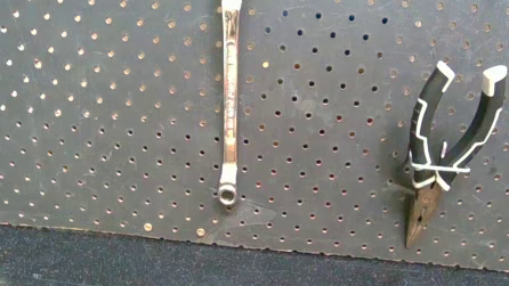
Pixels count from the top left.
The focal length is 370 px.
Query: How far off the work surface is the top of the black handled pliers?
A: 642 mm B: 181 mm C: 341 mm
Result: B
